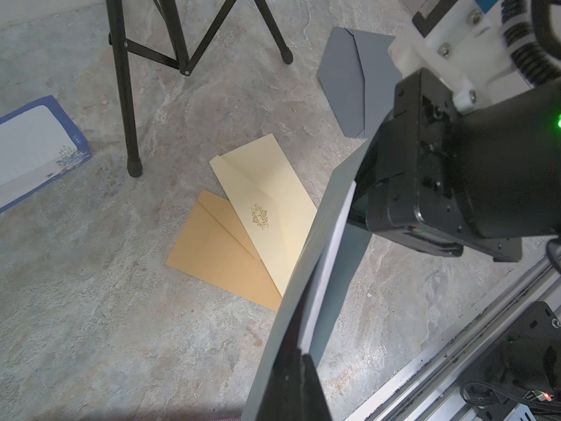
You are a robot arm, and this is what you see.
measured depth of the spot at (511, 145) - 9.4 cm.
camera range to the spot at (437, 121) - 11.2 cm.
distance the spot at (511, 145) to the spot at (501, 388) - 40.3 cm.
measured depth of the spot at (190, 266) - 35.6 cm.
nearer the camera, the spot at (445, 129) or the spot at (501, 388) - The spot at (445, 129).
